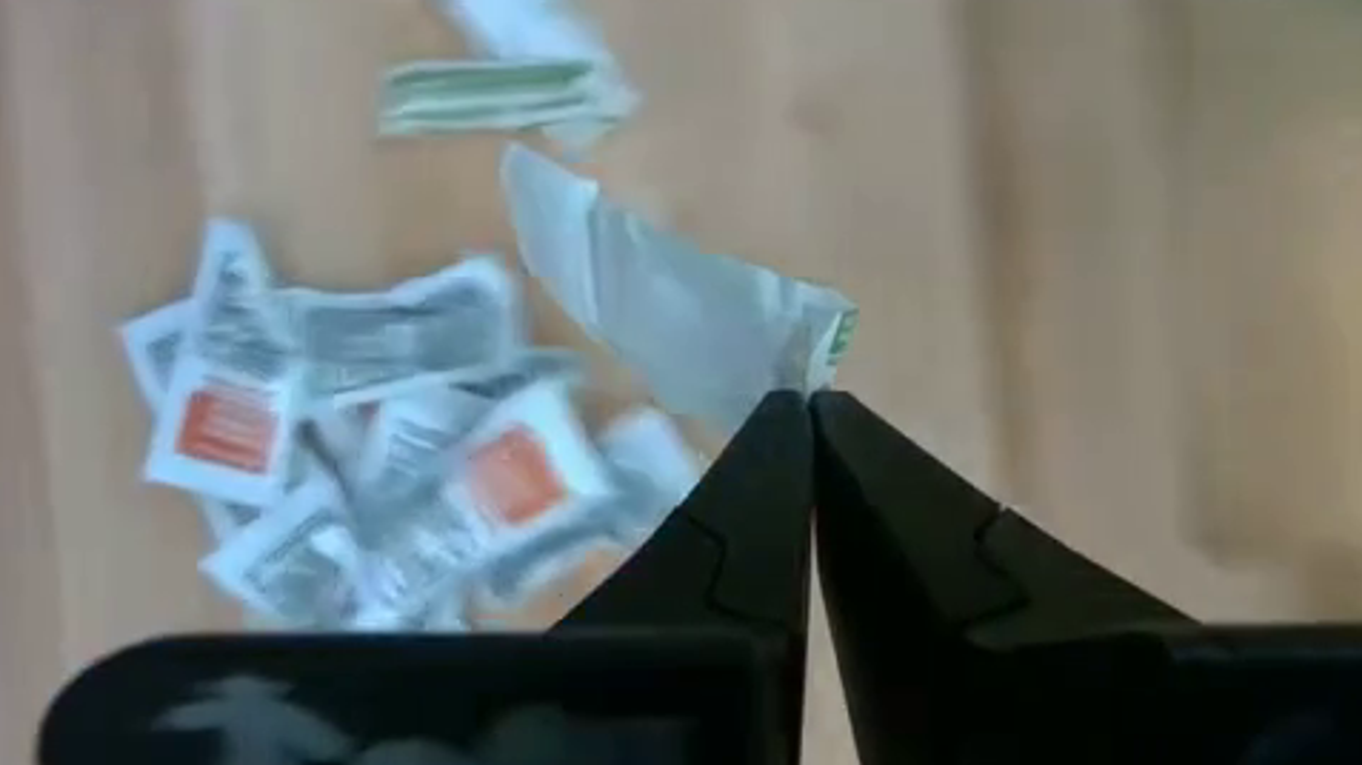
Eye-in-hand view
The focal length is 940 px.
Measured from the camera, the thin white packet @ [221, 446] is 21.0 cm away.
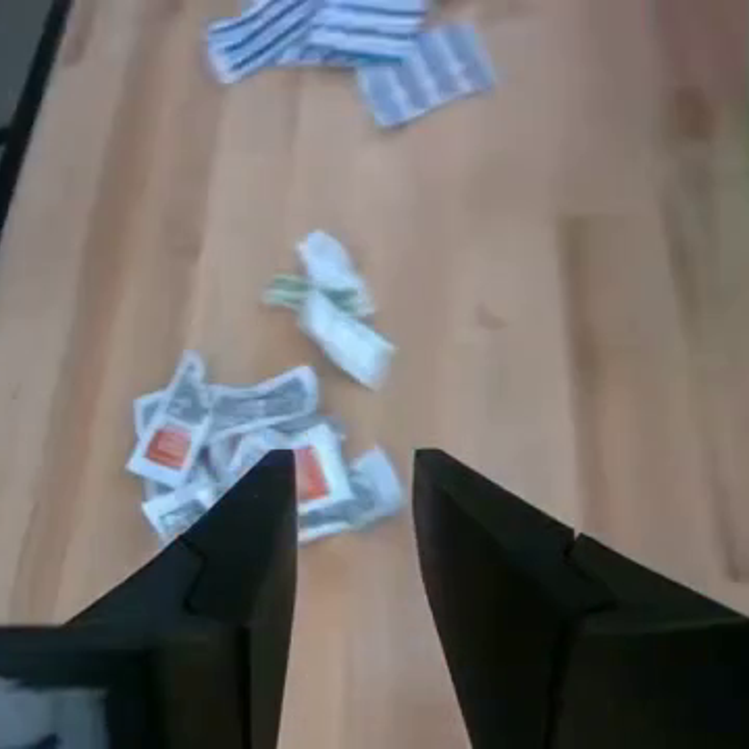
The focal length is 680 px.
Measured from the camera, the thin white packet @ [163, 460] is 30.7 cm away.
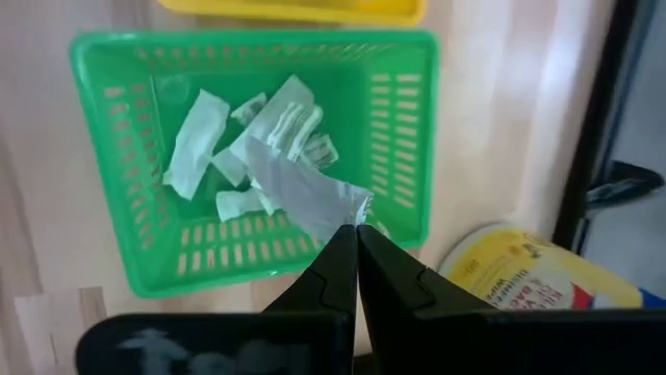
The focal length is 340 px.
Measured from the camera, the green basket @ [366, 71] is 20.6 cm away.
